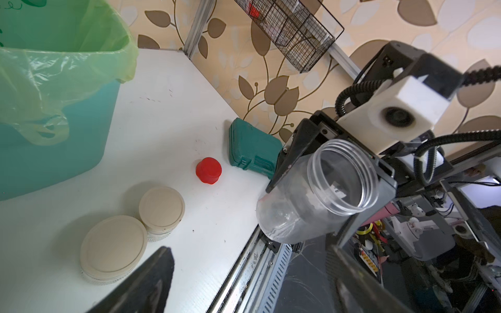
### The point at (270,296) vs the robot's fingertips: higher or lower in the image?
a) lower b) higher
a

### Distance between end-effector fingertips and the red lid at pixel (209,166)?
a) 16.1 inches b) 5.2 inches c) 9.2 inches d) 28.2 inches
a

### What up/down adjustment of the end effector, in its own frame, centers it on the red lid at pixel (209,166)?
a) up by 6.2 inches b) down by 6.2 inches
b

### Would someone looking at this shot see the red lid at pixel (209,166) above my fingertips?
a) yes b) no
a

